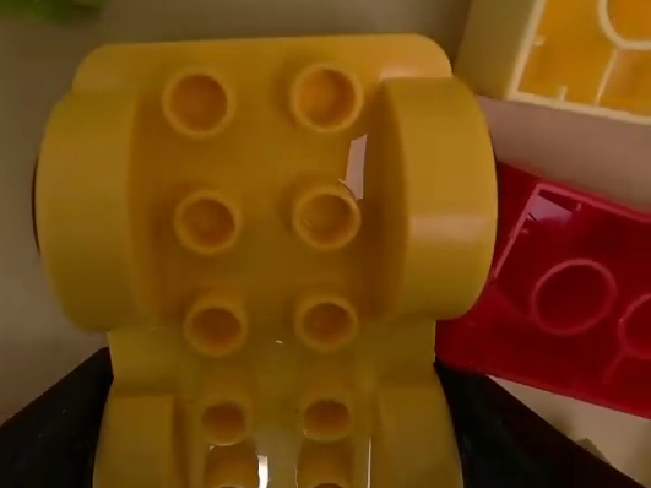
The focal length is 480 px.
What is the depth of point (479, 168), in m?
0.055
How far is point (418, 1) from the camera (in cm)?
8.2
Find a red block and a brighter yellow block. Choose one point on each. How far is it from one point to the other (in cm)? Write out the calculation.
Red block: at (559, 320), depth ≈ 7.8 cm
Brighter yellow block: at (267, 296), depth ≈ 6.4 cm
Offset in the image plane ≈ 4.8 cm
Depth offset = 7.8 − 6.4 = 1.4 cm
Total distance = √(offset in the image plane² + depth offset²) = √(4.8² + 1.4²) = 5.0 cm
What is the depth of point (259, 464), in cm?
7.5
